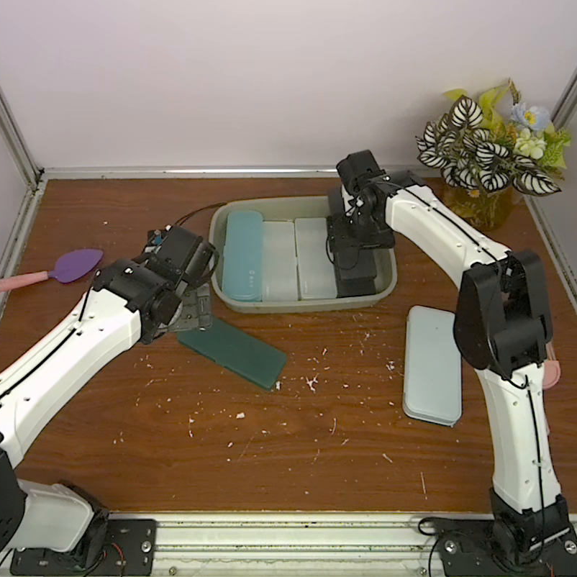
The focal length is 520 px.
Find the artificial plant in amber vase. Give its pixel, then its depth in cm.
(488, 149), 88.9 cm
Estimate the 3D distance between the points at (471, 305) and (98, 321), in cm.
40.7
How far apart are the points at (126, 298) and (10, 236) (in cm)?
76.3
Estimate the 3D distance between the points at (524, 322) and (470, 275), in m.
0.084
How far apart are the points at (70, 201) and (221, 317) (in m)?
0.485
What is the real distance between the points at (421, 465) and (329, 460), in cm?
14.5
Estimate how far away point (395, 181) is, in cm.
75.6
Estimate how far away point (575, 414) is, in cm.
87.6
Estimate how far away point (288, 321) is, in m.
0.988
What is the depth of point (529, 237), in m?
1.135
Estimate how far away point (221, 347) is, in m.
0.934
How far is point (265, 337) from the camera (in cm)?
96.4
